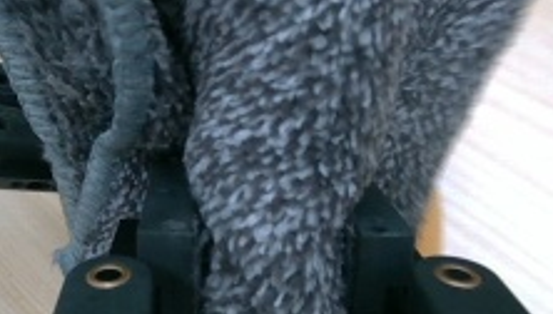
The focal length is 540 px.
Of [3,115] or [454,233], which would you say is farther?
[454,233]

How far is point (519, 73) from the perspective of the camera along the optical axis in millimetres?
273

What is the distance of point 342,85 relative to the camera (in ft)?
0.24

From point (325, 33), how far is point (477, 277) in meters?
0.04

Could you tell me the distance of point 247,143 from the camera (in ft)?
0.24

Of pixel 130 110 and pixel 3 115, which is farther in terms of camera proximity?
pixel 3 115

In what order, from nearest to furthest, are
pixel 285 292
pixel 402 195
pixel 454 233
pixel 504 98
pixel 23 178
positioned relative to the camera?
pixel 285 292, pixel 402 195, pixel 23 178, pixel 454 233, pixel 504 98

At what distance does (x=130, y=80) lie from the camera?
0.08 meters

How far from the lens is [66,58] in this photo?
0.09m

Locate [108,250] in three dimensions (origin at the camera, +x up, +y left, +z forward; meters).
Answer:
(-0.016, 0.030, 0.092)

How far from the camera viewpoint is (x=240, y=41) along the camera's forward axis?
7.4 centimetres

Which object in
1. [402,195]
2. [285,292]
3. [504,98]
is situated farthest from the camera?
[504,98]

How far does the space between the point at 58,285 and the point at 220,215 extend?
0.572 feet

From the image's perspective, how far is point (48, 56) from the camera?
84 millimetres

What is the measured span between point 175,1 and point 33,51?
0.99 inches

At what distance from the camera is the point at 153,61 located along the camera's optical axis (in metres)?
0.08

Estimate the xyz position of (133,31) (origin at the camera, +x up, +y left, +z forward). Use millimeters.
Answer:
(19, 21, 78)

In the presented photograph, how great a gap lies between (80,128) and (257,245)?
0.04m

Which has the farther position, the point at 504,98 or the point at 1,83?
the point at 504,98

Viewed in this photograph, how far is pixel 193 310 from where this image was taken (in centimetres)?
7.3

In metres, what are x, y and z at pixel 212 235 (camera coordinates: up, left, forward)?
(-0.011, 0.009, 0.075)

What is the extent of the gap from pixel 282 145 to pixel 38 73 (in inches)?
1.72
